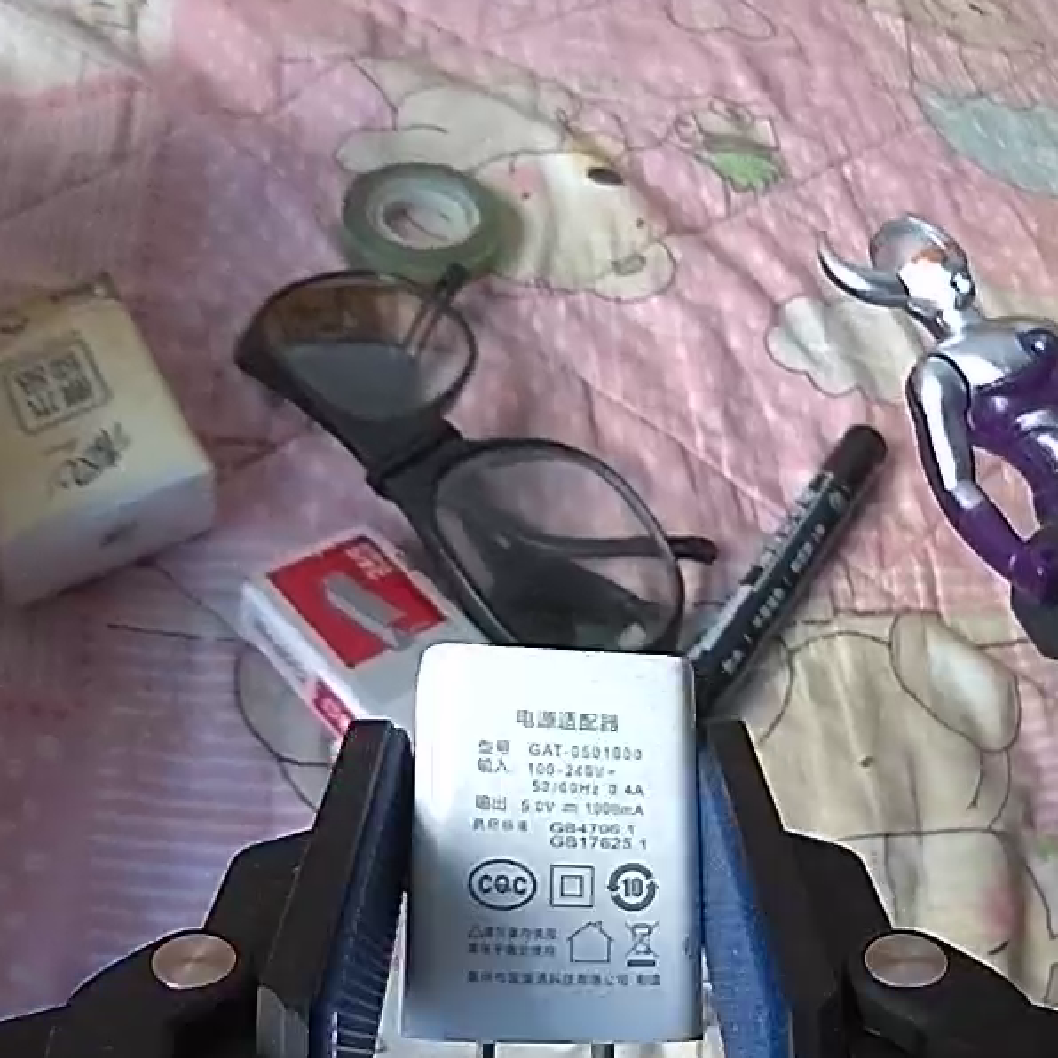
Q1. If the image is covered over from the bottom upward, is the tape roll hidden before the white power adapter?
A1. no

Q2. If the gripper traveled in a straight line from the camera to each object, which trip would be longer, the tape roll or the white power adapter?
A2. the tape roll

